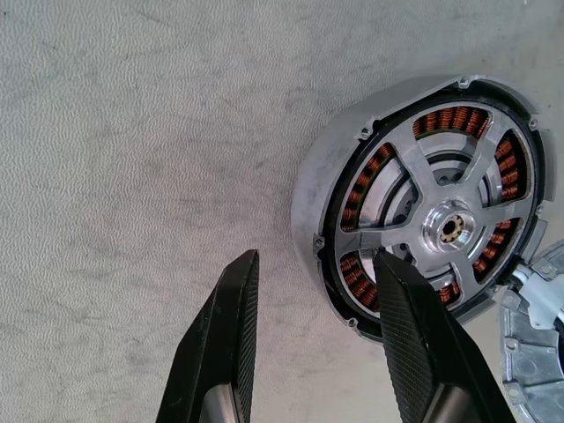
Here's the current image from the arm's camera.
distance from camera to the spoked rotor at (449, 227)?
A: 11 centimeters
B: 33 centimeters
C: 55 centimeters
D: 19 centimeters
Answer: A
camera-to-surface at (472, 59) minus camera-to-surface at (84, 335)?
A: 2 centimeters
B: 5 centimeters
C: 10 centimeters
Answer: A
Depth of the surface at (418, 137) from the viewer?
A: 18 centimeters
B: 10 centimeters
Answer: B
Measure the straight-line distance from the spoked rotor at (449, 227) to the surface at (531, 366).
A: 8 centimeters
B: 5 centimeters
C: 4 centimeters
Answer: B
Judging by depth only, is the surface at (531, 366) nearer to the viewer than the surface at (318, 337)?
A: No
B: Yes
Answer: B
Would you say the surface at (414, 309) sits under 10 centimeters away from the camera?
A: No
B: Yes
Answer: B
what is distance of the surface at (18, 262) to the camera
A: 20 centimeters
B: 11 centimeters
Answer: B
